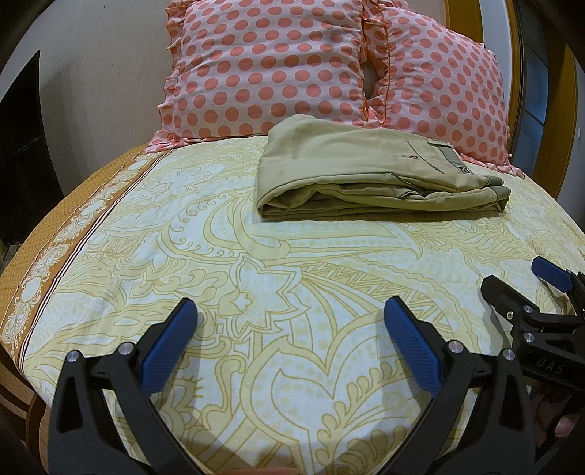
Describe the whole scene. A bed is covered with a pale sheet that has a yellow swirling pattern, and a folded olive-brown garment lies on it. Pillows with a dotted pink print rest at the head of the bed. Black gripper fingers with dark blue pads reach in from the bottom and right of the view.
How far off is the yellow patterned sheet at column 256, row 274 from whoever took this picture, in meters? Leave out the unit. 0.138
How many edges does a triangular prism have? A triangular prism has nine edges.
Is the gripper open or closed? The gripper is open.
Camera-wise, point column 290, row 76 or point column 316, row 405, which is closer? point column 316, row 405
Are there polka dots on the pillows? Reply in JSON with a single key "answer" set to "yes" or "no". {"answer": "yes"}
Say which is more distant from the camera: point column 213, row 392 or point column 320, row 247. point column 320, row 247
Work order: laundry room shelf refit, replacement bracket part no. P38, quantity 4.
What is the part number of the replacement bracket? P38
